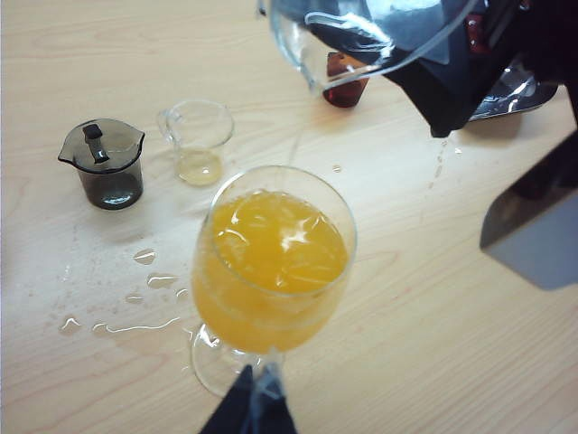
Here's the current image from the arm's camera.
| pixel [509, 152] z distance from camera | 0.548 metres |
| pixel [198, 103] compared to pixel [56, 319], nearer | pixel [56, 319] |
| closest to lens, pixel [158, 15] or pixel [527, 286] | pixel [527, 286] |
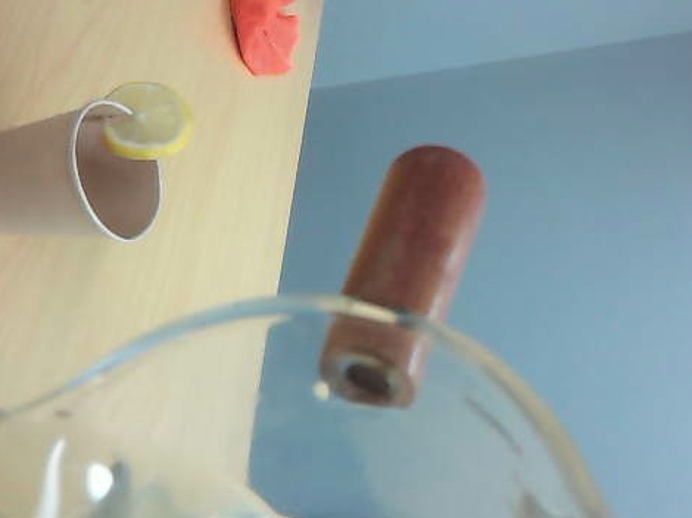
| pixel [583, 417] z distance from camera | 1.686 metres |
| pixel [594, 177] compared to pixel [654, 333], nearer | pixel [654, 333] |
| closest to lens, pixel [349, 172] or pixel [218, 246] | pixel [218, 246] |
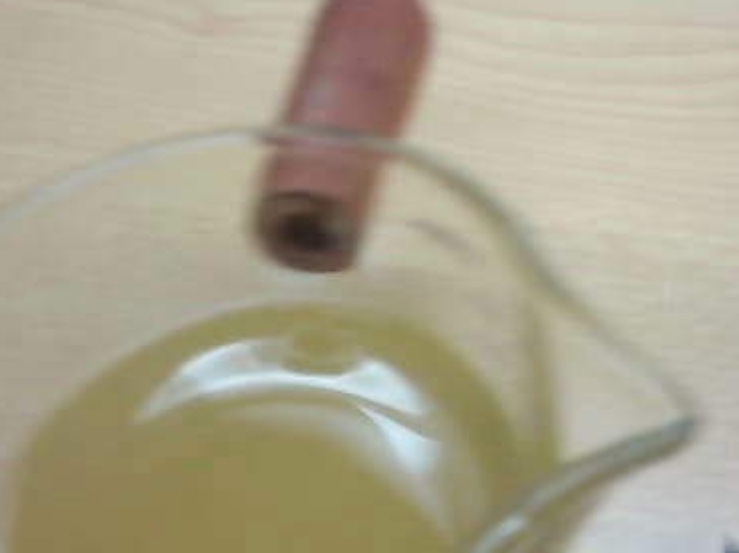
| pixel [152, 204] z distance from camera | 0.179 metres |
| pixel [144, 352] compared to pixel [290, 466], nearer | pixel [290, 466] |
| closest to lens, pixel [248, 324] or pixel [322, 518] | pixel [322, 518] |
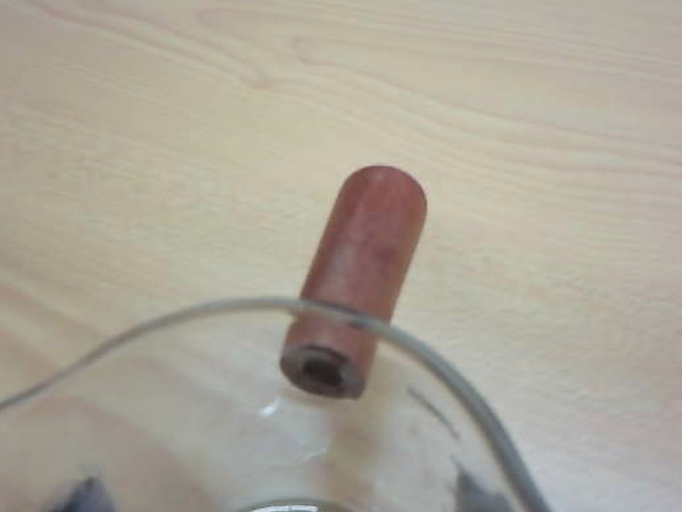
| pixel [471, 278] z distance from camera | 0.153 metres |
| pixel [471, 43] compared to pixel [539, 469], nearer | pixel [539, 469] |
| closest to lens, pixel [488, 178] or pixel [426, 50] | pixel [488, 178] |
